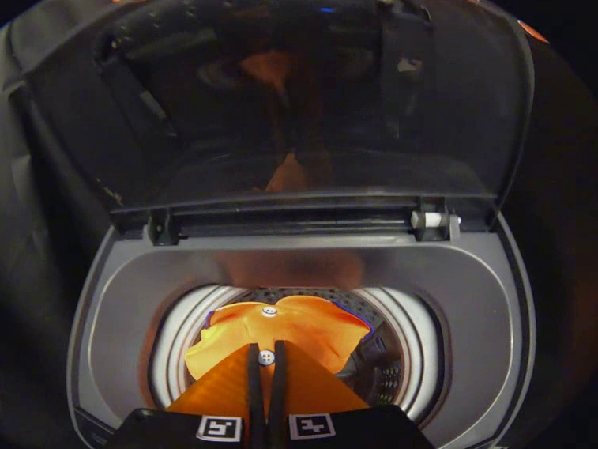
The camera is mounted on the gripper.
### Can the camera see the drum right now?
yes

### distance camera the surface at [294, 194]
approximately 189 mm

